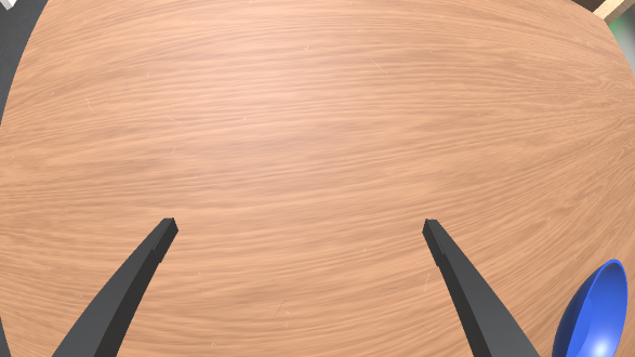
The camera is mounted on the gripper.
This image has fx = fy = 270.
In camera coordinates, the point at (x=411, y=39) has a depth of 193mm.
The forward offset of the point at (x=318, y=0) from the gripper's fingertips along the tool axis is 138mm.
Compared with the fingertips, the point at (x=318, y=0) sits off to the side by 10mm to the right.
